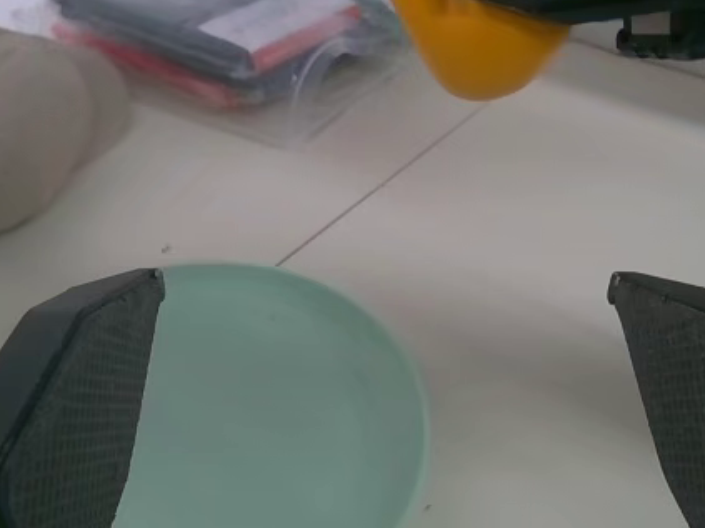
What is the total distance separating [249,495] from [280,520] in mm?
17

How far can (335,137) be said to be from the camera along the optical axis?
0.496 meters

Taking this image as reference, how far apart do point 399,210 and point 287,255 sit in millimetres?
89

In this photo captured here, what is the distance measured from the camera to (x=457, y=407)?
30.4 centimetres

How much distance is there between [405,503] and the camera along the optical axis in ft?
0.817

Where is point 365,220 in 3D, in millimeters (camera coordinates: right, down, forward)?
(8, -28, 422)

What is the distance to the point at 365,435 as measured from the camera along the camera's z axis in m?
0.282

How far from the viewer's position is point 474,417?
29.9 cm

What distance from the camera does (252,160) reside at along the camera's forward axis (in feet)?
1.518

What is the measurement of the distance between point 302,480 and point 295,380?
0.053m

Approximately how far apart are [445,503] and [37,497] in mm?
226

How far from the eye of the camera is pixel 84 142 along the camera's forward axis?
0.427 meters

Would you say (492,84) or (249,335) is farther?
(249,335)

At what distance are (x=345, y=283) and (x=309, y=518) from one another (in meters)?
0.147

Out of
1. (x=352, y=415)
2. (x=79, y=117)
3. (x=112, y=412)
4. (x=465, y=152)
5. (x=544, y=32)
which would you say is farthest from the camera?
(x=465, y=152)

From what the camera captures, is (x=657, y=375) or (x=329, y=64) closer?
(x=657, y=375)

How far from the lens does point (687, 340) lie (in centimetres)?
8.5

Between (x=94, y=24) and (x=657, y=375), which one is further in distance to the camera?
(x=94, y=24)

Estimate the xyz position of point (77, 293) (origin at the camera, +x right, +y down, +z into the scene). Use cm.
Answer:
(-3.6, 0.4, 8.5)

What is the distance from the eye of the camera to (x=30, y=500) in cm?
6.1

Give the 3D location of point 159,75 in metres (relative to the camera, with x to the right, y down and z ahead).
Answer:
(-0.154, -0.151, 0.514)

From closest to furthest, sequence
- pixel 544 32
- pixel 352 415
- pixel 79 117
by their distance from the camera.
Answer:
pixel 544 32 → pixel 352 415 → pixel 79 117

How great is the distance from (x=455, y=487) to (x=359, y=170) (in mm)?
254
